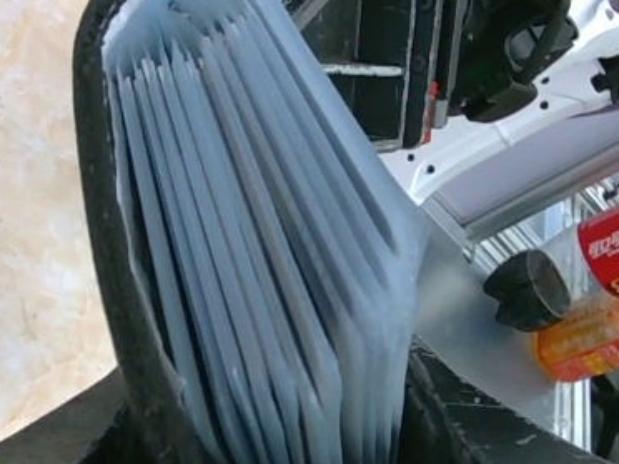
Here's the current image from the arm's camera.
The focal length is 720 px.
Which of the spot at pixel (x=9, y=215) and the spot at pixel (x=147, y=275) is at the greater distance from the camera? Out of the spot at pixel (x=9, y=215) and the spot at pixel (x=147, y=275), the one further from the camera is the spot at pixel (x=9, y=215).
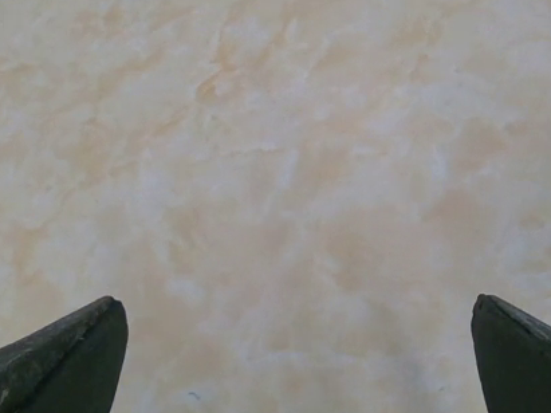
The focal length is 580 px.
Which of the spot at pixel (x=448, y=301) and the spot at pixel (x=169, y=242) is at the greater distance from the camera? Out of the spot at pixel (x=448, y=301) and the spot at pixel (x=169, y=242), the one further from the camera is the spot at pixel (x=169, y=242).
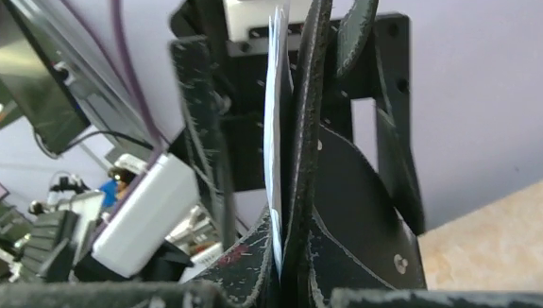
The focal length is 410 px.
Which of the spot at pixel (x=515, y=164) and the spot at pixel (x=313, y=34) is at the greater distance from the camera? Out of the spot at pixel (x=515, y=164) and the spot at pixel (x=313, y=34), the one further from the camera is the spot at pixel (x=515, y=164).
